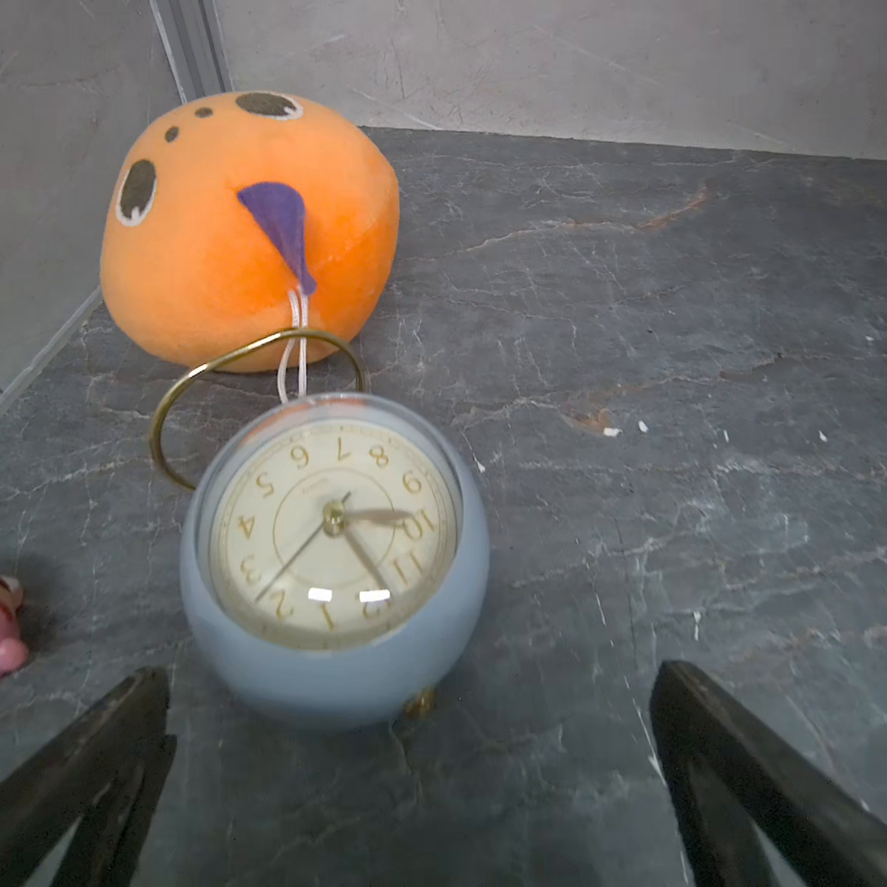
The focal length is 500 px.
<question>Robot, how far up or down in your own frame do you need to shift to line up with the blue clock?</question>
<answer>Up by 1 millimeter.</answer>
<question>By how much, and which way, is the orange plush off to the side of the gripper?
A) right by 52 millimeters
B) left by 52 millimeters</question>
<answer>B) left by 52 millimeters</answer>
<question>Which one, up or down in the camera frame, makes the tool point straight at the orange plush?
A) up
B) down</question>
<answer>A) up</answer>
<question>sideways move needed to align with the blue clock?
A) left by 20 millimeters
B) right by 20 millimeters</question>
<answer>A) left by 20 millimeters</answer>
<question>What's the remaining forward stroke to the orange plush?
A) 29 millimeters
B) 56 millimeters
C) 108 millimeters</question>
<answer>C) 108 millimeters</answer>
